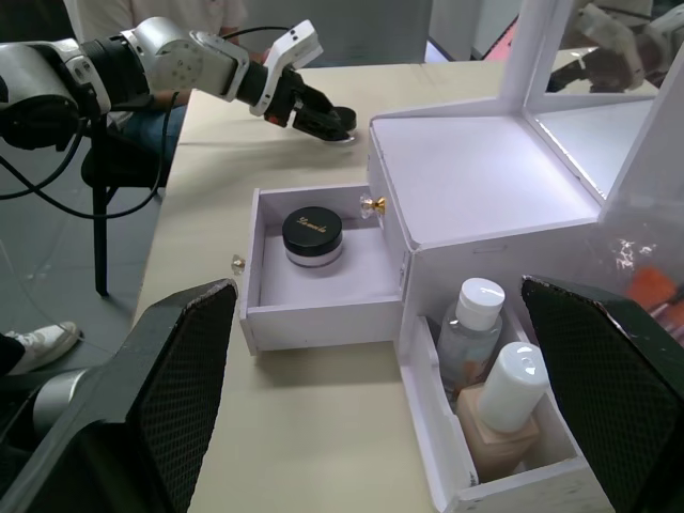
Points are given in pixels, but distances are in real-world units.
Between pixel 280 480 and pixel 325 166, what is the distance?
34.7 centimetres

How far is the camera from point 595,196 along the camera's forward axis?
25.8 cm

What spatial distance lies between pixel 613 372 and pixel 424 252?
169 mm

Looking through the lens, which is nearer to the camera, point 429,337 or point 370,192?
point 429,337

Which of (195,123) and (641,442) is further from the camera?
(195,123)

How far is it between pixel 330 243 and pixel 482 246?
146 millimetres

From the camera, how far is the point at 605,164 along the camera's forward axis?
285 millimetres

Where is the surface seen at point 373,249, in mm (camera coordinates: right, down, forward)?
(28, -2, 384)

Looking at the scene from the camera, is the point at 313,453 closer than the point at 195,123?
Yes

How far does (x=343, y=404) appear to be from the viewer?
0.296m

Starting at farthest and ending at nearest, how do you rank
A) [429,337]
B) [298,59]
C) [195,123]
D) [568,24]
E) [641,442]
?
[195,123] → [298,59] → [568,24] → [429,337] → [641,442]

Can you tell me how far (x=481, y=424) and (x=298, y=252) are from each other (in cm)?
20.0

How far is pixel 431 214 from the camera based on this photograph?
260 mm

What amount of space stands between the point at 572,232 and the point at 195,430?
233 mm

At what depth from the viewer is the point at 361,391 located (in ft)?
0.992

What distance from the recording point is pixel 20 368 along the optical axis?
1.063 metres

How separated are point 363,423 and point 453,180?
0.580 feet

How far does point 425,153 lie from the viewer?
312 millimetres

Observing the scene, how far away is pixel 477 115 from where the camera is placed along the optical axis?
0.353 meters

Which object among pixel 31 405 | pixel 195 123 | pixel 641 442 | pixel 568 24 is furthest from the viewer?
pixel 195 123

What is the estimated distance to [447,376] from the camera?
10.08 inches

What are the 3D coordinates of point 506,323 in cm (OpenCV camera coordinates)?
(10.2, 4.4, 26.1)

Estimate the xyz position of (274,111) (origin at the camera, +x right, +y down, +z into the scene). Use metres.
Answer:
(-0.079, -0.162, 0.485)
